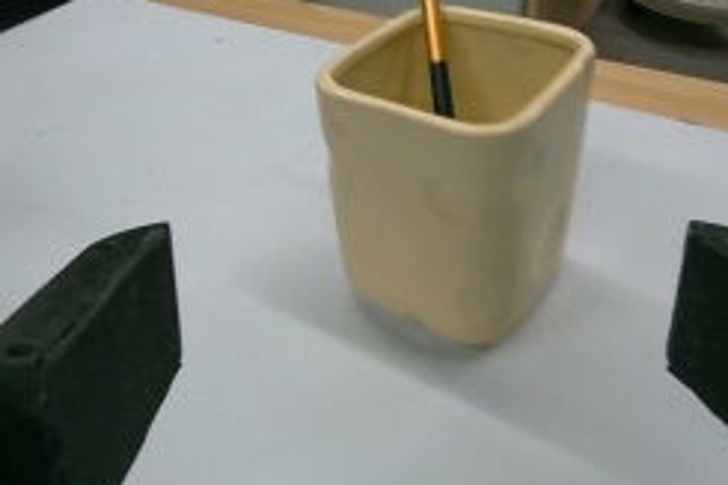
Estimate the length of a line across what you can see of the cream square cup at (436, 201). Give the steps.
True size ≈ 12.9 cm
Opposite edges: (419, 324), (465, 9)
Apparent size = sqrt((465 - 419)^2 + (324 - 9)^2) = 318 px
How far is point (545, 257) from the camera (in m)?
0.258
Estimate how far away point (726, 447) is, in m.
0.224
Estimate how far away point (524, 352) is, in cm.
26.2
